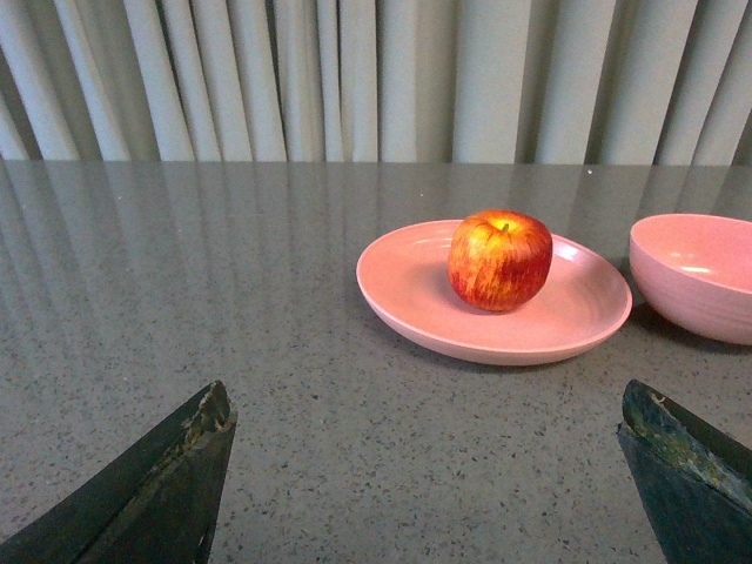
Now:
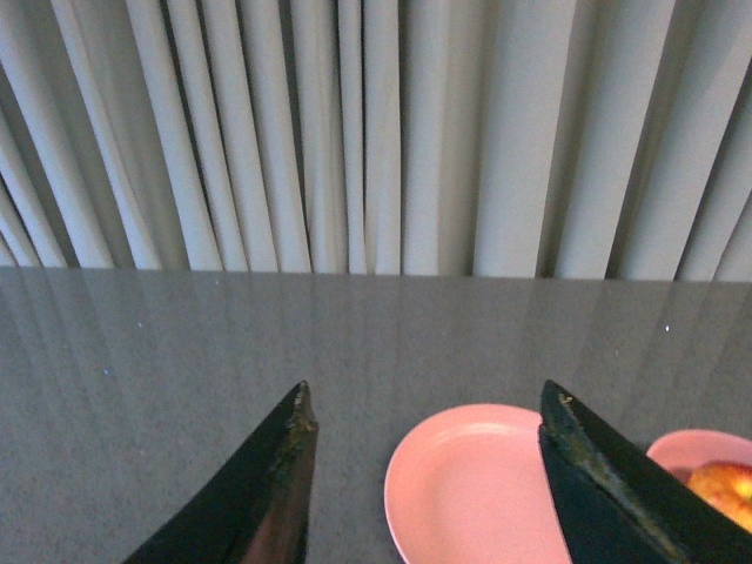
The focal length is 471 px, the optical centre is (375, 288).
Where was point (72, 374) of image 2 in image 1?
[30, 227]
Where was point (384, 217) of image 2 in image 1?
[361, 93]
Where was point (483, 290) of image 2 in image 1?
[463, 171]
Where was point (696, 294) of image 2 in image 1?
[675, 174]
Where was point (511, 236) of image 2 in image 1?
[490, 114]
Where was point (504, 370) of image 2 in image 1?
hidden
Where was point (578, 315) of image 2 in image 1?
[559, 187]
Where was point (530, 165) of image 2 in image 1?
[507, 30]
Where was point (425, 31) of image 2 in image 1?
out of view
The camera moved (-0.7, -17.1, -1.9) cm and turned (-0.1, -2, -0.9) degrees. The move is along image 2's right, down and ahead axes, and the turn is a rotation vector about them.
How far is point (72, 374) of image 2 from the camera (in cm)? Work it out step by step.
Same point in image 1: (30, 227)
Lens distortion: small
With the camera's turn undone = (30, 227) rotated by (0.1, 2, 0.9) degrees = (56, 223)
Disparity in y = 223 - 374 = -151 px
Pixels from centre = 223 - 288 = -65 px
Depth = (focal length * move down - pixels from centre * move ahead) / disparity = (471 * (-17.1) - (-65) * (-1.9)) / (-151) = (-8054.1 - 123.5) / (-151) = -8177.6 / (-151) = 54.2 cm
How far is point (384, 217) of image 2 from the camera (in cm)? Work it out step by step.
Same point in image 1: (361, 93)
Lens distortion: small
With the camera's turn undone = (361, 93) rotated by (0.1, 2, 0.9) degrees = (381, 92)
Disparity in y = 92 - 217 = -125 px
Pixels from centre = 92 - 288 = -196 px
Depth = (focal length * move down - pixels from centre * move ahead) / disparity = (471 * (-17.1) - (-196) * (-1.9)) / (-125) = (-8054.1 - 372.4) / (-125) = -8426.5 / (-125) = 67.4 cm
